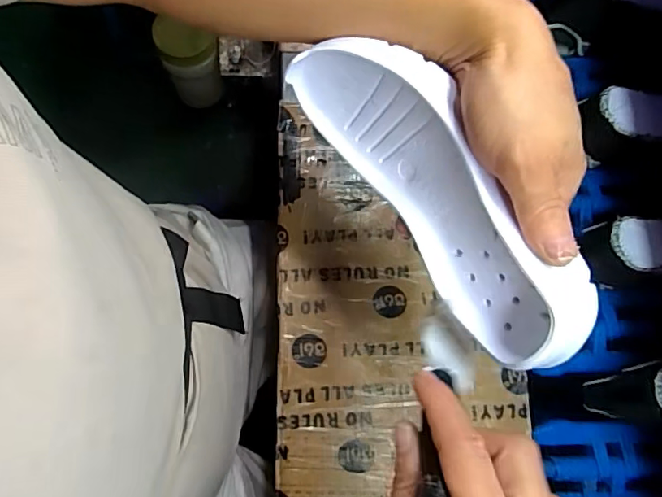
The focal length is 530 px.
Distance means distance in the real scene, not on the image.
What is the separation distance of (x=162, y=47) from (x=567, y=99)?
0.504 meters

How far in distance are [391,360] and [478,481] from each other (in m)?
0.294

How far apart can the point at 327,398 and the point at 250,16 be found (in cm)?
35.1

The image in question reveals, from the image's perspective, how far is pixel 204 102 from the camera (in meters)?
0.709

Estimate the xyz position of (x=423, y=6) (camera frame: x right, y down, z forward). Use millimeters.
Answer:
(46, -123, 269)

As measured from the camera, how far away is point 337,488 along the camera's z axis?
50.2 cm

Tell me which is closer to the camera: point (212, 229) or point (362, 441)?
point (362, 441)

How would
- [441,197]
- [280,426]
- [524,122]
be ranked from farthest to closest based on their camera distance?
[280,426] → [441,197] → [524,122]

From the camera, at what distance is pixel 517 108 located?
0.856ft

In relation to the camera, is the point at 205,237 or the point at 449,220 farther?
the point at 205,237

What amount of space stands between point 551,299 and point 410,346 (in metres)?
0.254

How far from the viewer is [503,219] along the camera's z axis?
292mm

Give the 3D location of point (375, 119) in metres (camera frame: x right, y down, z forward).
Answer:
(0.028, -0.083, 0.337)

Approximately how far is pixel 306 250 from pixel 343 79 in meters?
0.239

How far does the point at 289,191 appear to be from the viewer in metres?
0.549

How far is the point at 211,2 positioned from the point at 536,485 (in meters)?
0.312

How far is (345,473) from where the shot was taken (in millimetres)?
506

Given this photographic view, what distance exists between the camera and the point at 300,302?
52.6 centimetres

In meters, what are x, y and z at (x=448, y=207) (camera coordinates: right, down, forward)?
(0.073, -0.026, 0.335)

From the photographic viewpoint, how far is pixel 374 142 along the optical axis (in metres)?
0.349

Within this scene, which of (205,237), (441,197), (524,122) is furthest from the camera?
(205,237)

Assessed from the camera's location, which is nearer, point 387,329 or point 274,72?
point 387,329

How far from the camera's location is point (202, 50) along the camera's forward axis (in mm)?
621
